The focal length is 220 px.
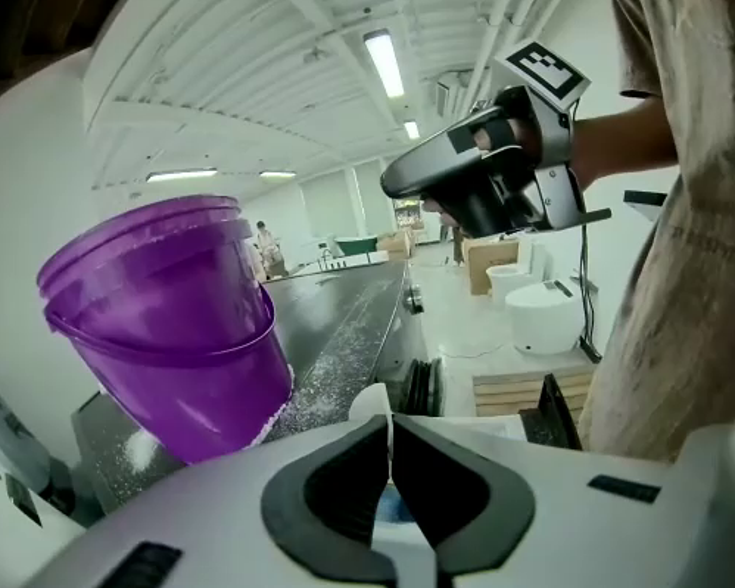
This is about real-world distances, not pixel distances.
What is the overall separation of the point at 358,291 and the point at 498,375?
1380mm

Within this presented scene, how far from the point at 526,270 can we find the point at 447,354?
4.039 feet

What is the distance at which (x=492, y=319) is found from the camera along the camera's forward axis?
6.622 feet

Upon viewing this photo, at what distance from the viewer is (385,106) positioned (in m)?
2.67

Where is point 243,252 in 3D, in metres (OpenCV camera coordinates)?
(-0.093, -0.032, 0.157)

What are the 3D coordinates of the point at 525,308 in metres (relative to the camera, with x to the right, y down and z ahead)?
(1.099, 0.093, 1.337)

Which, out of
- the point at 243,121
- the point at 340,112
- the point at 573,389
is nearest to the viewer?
the point at 573,389

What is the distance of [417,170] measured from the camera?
150 mm

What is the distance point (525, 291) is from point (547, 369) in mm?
622

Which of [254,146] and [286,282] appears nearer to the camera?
[286,282]

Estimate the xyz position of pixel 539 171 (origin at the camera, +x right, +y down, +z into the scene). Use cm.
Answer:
(12.6, -9.4, 12.8)

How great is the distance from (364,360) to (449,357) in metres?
1.71

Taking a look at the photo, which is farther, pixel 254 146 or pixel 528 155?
pixel 254 146

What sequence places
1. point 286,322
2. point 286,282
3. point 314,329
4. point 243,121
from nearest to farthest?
1. point 314,329
2. point 286,322
3. point 286,282
4. point 243,121

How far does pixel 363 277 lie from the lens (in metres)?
0.46

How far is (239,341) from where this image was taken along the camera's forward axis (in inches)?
5.42

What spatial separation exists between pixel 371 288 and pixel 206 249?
291 millimetres

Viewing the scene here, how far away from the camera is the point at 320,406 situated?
160 mm

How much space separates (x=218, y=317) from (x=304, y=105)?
351.1 cm

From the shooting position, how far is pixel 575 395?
2.979 ft

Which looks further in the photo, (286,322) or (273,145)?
(273,145)

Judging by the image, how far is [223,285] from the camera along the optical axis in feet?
0.42

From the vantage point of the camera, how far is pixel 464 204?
175mm
